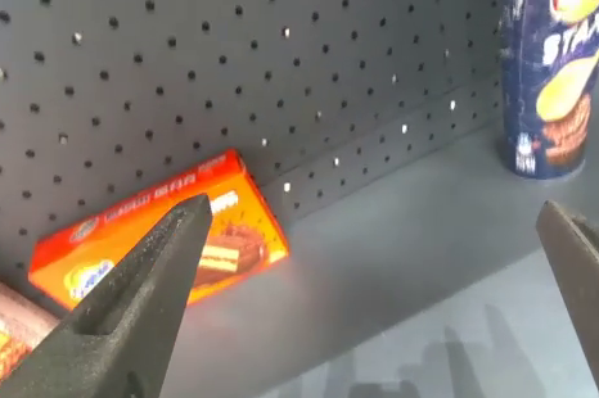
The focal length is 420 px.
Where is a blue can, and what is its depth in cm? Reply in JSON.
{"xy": [553, 30], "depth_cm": 26.4}
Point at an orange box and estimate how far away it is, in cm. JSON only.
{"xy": [76, 256], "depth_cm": 30.3}
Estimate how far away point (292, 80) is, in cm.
32.6
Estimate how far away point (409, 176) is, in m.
0.413
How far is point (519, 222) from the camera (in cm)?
34.4
